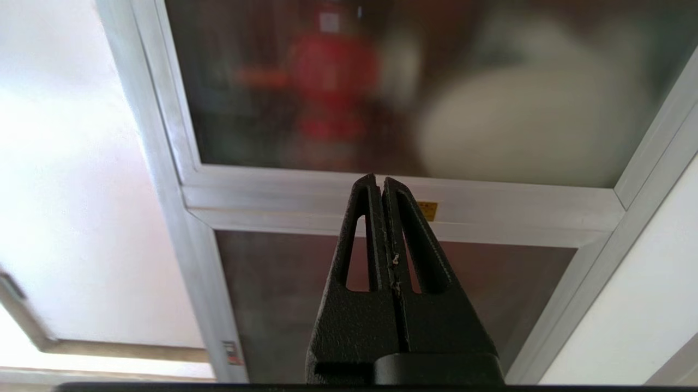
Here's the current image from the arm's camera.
Work out how far the spot at pixel <282, 148> is from the camera's viewpoint. No need to be exact.
roughly 45 centimetres
Which is farther away in this picture, the spot at pixel <525, 142> or the spot at pixel <35, 72>?
the spot at pixel <35, 72>
how about the spot at pixel <537, 102>, is it farther than 19 centimetres from the camera
True or false?
true
Do you think the spot at pixel <50, 131> or the spot at pixel <385, 138> is closer to the camera?
the spot at pixel <385, 138>
What's the range from the camera to the spot at pixel <128, 368>? No need to be exact.
roughly 108 centimetres
Any idea how far the spot at pixel <525, 142> is from the spot at pixel <385, 138>? No need to be exact.
roughly 17 centimetres
